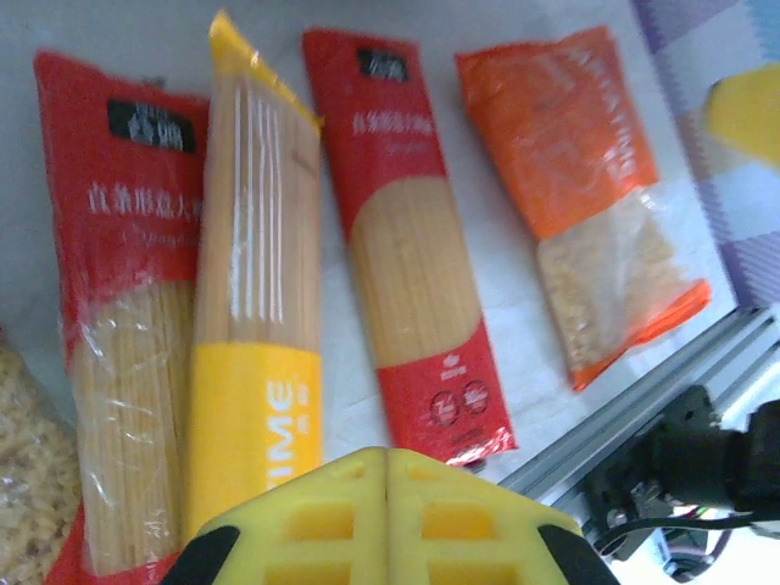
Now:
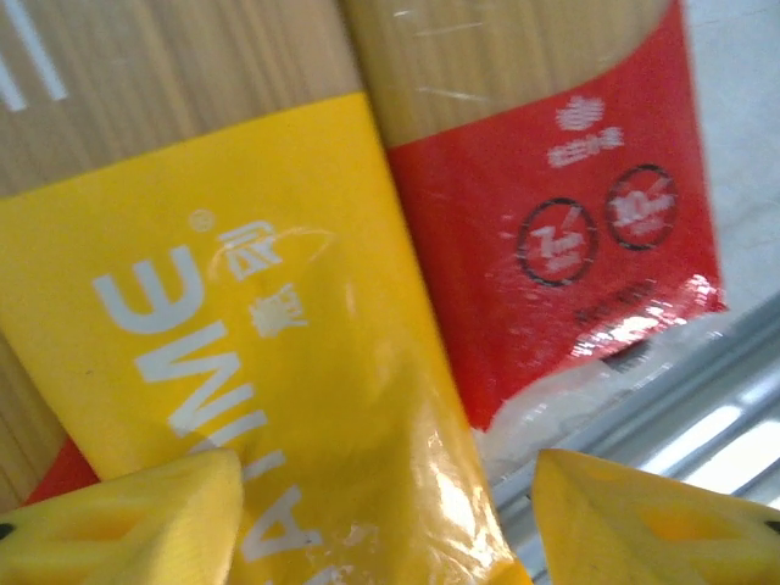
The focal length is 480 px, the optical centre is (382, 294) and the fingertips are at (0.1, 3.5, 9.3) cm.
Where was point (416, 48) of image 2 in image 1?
[394, 334]
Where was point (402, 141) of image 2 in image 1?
[386, 366]
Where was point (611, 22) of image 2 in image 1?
[460, 328]
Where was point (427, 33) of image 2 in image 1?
[399, 330]
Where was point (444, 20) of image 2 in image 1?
[404, 326]
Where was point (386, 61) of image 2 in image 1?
[384, 338]
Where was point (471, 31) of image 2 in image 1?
[413, 330]
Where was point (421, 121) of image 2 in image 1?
[394, 359]
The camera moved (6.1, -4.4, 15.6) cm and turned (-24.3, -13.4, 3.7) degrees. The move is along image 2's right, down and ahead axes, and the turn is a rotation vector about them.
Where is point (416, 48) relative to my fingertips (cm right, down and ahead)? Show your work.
Same point in image 1: (394, 334)
Lens distortion: small
Without the rotation = (394, 334) rotated by (24.3, 13.4, -3.7) degrees = (511, 115)
Disparity in x = 511 - 416 = 95 px
Pixels from centre = 511 - 382 = 129 px
Depth = (focal length × move right - pixels from centre × move ahead) / disparity = (480 × 6.1 - 129 × 15.6) / 95 = (2928 - 2012.4) / 95 = 915.6 / 95 = 9.6 cm
Right of the camera = (x - centre x) × depth / focal length = (416 - 382) × 9.6 / 480 = 0.7 cm
Down from the camera = (y - centre y) × depth / focal length = (48 - 294) × 9.6 / 480 = -4.9 cm
Offset = (right, down, depth) - fingertips = (0.7, -4.9, 9.6) - (0.1, 3.5, 9.3) = (0.6, -8.4, 0.3) cm
Would the fingertips close on that exact spot? no
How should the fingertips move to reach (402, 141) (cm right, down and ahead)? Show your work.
Same point in image 1: (386, 366)
Lens distortion: small
Without the rotation = (386, 366) rotated by (24.3, 13.4, -3.7) degrees = (502, 152)
Disparity in x = 502 - 402 = 100 px
Pixels from centre = 502 - 382 = 120 px
Depth = (focal length × move right - pixels from centre × move ahead) / disparity = (480 × 6.1 - 120 × 15.6) / 100 = (2928 - 1872) / 100 = 1056 / 100 = 10.6 cm
Right of the camera = (x - centre x) × depth / focal length = (402 - 382) × 10.6 / 480 = 0.4 cm
Down from the camera = (y - centre y) × depth / focal length = (141 - 294) × 10.6 / 480 = -3.4 cm
Offset = (right, down, depth) - fingertips = (0.4, -3.4, 10.6) - (0.1, 3.5, 9.3) = (0.3, -6.9, 1.3) cm
Would the fingertips close on that exact spot? no
